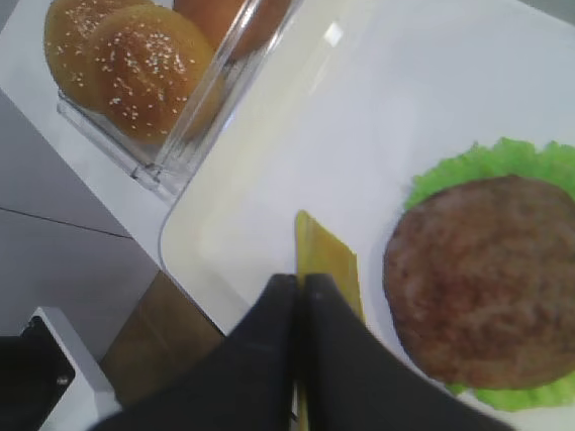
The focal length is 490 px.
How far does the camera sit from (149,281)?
62.31 inches

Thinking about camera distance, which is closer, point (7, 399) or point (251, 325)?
point (251, 325)

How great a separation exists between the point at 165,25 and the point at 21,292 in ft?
3.842

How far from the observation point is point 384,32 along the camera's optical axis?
304mm

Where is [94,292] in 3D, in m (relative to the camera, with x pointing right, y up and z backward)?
(-0.557, -0.222, -1.455)

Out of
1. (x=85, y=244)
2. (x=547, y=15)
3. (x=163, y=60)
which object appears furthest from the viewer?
(x=85, y=244)

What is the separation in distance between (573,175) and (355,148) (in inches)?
4.77

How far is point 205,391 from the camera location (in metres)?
0.068

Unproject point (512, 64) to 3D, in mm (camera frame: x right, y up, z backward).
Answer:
(120, 81, -259)

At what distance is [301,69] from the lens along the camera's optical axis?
1.076ft

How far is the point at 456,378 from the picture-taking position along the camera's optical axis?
20.9cm

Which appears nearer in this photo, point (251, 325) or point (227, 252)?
point (251, 325)

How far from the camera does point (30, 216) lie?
3.940 ft

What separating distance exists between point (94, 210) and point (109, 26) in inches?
41.06

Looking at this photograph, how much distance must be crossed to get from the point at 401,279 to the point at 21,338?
39.5 centimetres

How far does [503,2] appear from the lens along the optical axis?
26.9 cm

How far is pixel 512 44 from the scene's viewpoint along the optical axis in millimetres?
261

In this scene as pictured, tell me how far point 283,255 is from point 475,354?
13.6 cm

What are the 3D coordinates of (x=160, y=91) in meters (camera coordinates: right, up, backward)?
(-0.085, 0.083, -0.333)

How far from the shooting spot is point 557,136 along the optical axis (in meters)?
0.241

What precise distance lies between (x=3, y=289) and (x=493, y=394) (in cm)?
130.6

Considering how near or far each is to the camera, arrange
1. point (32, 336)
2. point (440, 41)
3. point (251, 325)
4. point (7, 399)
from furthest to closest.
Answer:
point (32, 336), point (7, 399), point (440, 41), point (251, 325)

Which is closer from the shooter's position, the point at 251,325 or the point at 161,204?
the point at 251,325
